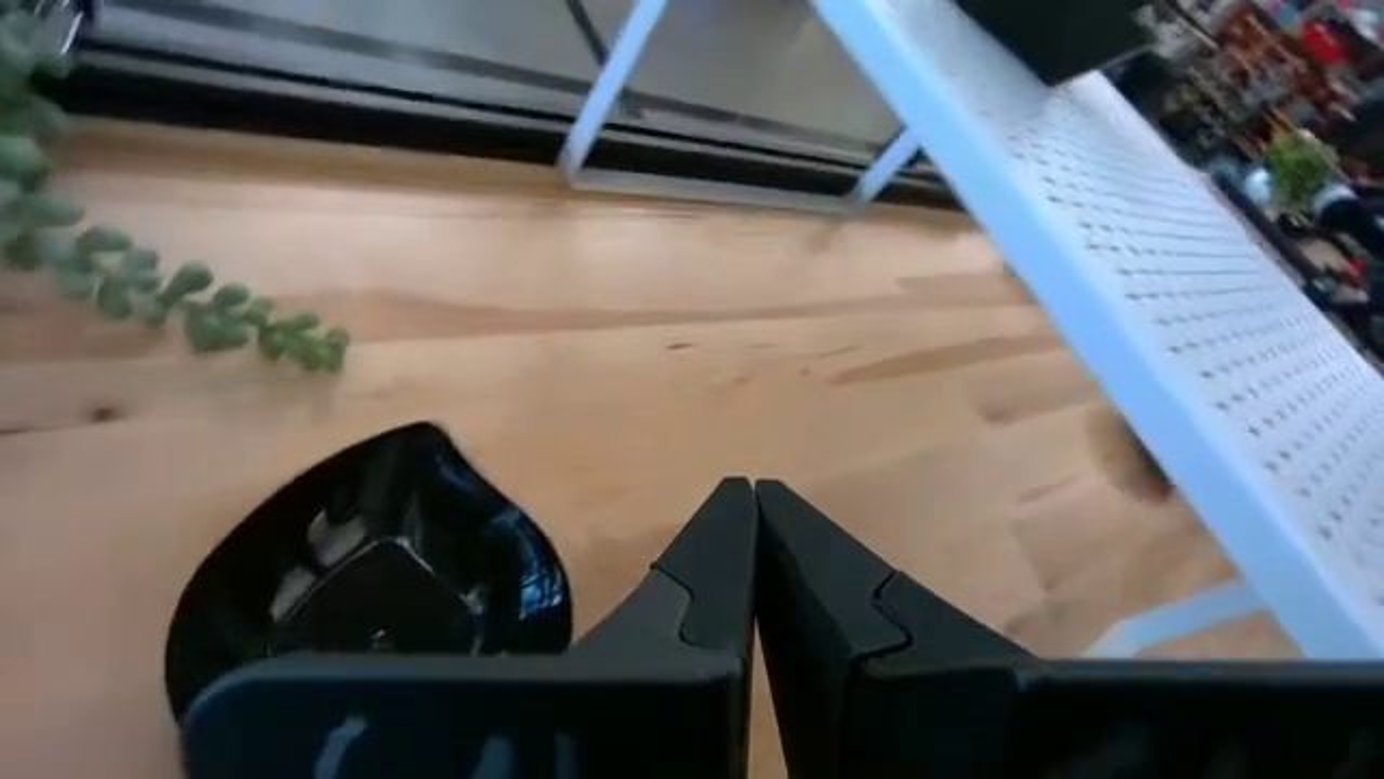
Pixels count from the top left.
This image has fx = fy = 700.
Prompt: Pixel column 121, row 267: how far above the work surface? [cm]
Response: 1.7

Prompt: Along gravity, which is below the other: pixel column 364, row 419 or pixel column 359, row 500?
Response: pixel column 364, row 419

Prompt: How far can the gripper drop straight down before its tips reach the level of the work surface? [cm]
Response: 12.3

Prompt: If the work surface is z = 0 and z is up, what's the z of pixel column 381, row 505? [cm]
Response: 1.8

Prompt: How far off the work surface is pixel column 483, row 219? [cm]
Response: 0.0

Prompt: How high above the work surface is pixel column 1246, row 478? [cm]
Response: 15.4

